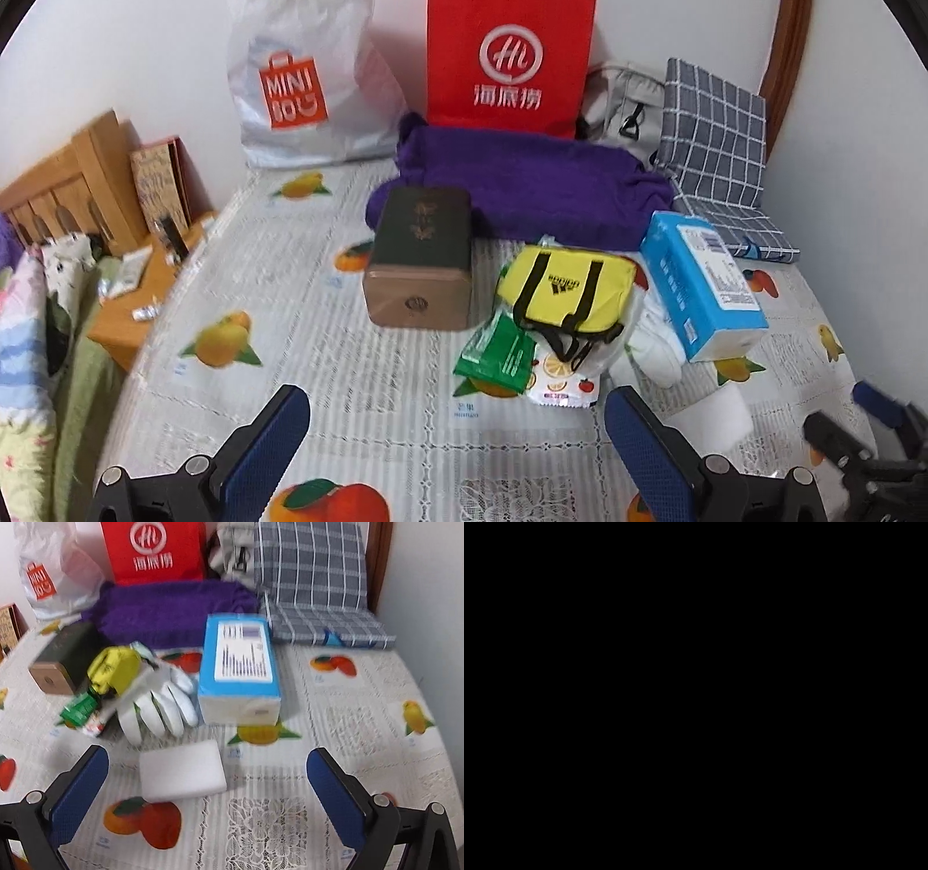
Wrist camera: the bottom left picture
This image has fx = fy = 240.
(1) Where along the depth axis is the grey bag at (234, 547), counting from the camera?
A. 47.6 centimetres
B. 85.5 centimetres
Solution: A
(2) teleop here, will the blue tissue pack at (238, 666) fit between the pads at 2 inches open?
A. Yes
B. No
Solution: B
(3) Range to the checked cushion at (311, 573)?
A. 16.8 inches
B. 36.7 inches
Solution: A
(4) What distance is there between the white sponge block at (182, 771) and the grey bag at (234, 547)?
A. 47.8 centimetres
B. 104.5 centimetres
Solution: A
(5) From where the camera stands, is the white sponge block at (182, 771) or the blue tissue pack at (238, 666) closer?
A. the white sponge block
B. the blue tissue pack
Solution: A
